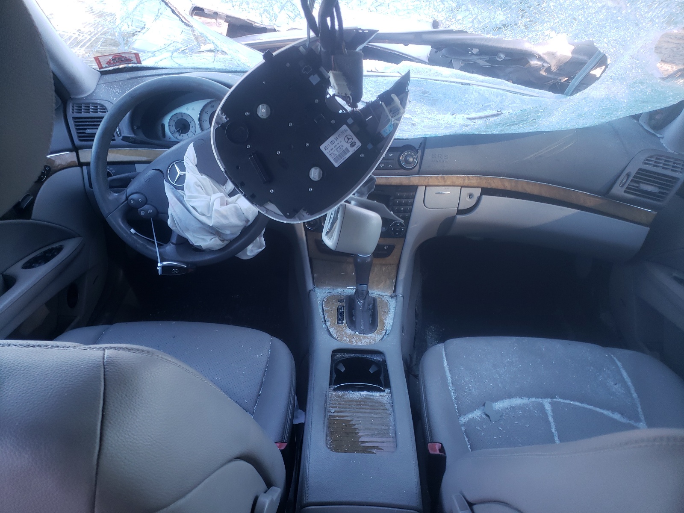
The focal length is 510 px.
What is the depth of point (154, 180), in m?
1.016
